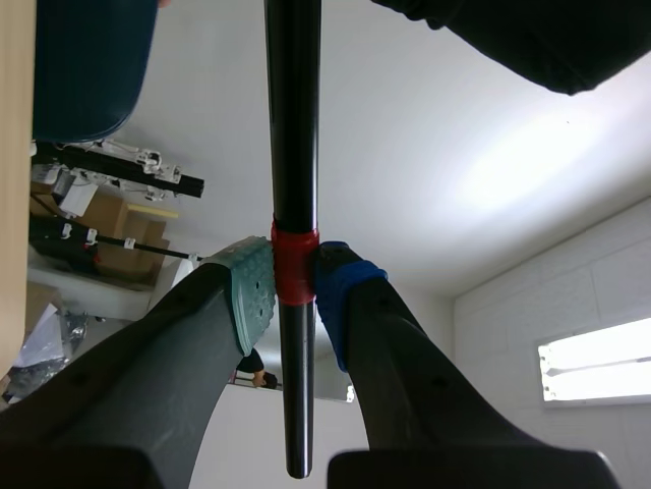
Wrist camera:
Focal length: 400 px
Question: Work out whether the surface at [90, 233] or the surface at [532, 425] is the more distant one.
Answer: surface at [532, 425]

Question: Say the depth of the surface at [437, 152]. Answer in metres. A rough figure will do. Just the number.
Answer: 1.7

Question: The surface at [75, 93] is how far from the camera (metres)? A rough figure will do. Just the number.
Answer: 0.4

